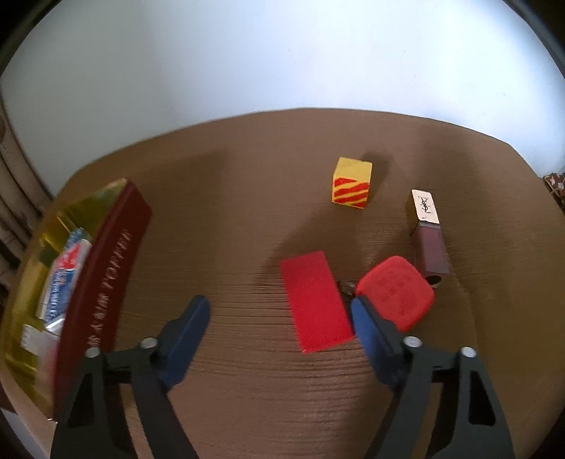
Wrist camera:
* **the red tin box at (106, 268) observed depth:** 0.14 metres.
* **est. distance the brown table at (247, 219) to the red tin box at (106, 268):** 0.14 metres.
* **nearest to cam (the gold cap at (425, 207)|the rounded red block at (396, 293)):** The rounded red block.
* **nearer the camera, the point at (233, 414) or the brown table at (247, 219):** The point at (233, 414).
